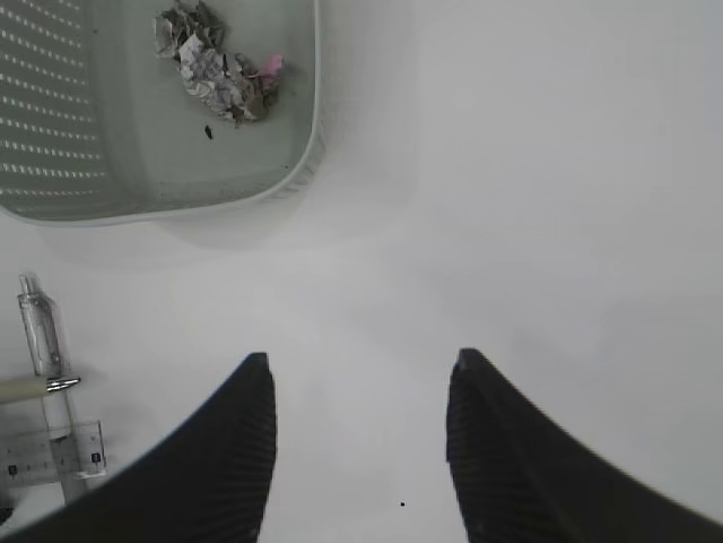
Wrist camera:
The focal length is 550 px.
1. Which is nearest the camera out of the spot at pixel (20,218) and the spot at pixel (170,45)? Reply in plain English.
Going with the spot at pixel (20,218).
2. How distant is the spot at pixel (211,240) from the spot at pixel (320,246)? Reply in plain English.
Roughly 6.3 centimeters in a straight line.
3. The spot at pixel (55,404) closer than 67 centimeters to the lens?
Yes.
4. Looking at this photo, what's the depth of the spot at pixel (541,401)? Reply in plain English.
It's 30.4 centimeters away.
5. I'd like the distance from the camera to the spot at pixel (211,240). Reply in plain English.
31.9 centimeters, roughly.
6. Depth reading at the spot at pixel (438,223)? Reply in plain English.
It's roughly 30.9 centimeters from the lens.
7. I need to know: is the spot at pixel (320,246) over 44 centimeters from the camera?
No.
